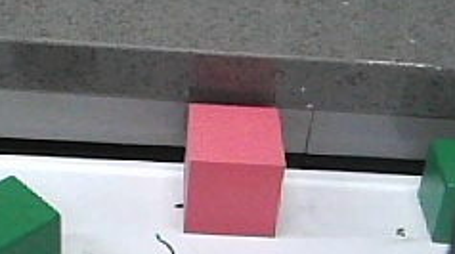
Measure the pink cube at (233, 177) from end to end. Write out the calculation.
Physical size ≈ 8.1 cm
Opposite edges: (231, 234), (237, 108)
Size in the image = √((237 − 231)² + (234 − 108)²) = 126 px
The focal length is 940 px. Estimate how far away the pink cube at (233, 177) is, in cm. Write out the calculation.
Depth = focal length × physical size ÷ size in the image = 940 × 8.1 ÷ 126 = 60.4 cm
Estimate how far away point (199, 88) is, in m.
0.627
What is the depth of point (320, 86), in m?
0.625
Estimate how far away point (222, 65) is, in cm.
61.6
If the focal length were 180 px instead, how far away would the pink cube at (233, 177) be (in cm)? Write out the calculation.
Depth = focal length × physical size ÷ size in the image = 180 × 8.1 ÷ 126 = 11.6 cm
